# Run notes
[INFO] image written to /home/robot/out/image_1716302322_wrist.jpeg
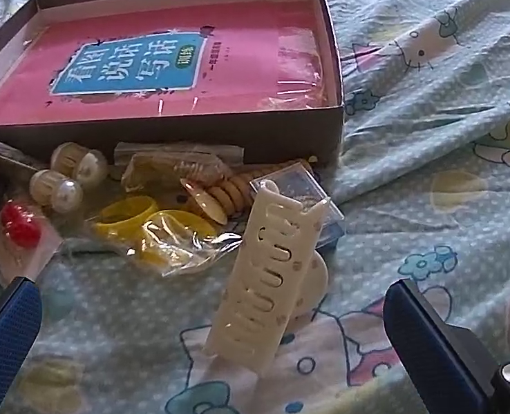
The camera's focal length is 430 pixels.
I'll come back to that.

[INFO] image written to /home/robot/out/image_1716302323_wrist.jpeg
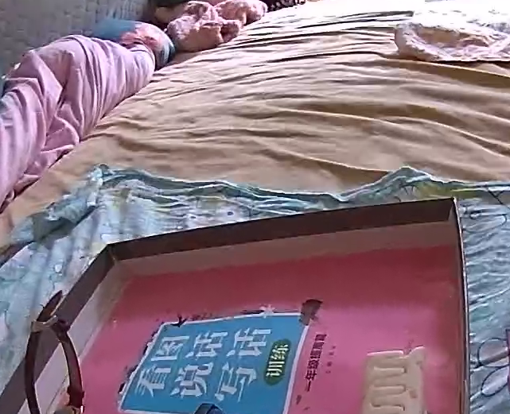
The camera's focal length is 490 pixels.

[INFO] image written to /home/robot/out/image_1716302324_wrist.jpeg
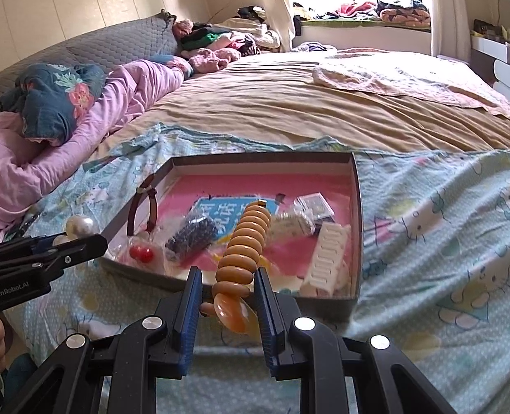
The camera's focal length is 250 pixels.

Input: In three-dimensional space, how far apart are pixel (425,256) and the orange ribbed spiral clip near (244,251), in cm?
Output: 20.3
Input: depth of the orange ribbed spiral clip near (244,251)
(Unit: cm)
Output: 12.7
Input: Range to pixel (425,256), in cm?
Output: 21.3
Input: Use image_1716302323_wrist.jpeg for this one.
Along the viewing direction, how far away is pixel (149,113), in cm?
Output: 99.6
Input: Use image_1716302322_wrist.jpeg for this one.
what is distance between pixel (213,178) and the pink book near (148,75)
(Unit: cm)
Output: 14.0
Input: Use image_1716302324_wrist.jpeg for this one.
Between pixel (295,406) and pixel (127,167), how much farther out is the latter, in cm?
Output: 40.2
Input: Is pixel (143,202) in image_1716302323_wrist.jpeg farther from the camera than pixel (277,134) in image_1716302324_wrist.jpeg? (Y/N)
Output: Y
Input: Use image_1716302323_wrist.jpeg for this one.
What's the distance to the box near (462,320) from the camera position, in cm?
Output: 22.8
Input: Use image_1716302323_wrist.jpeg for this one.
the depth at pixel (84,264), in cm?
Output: 49.6
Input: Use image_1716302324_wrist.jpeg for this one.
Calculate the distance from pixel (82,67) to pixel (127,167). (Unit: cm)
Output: 59.3
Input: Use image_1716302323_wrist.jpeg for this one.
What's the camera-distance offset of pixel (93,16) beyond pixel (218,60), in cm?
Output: 56.8
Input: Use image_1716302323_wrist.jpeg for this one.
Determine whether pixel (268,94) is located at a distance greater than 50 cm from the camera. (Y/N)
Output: Y
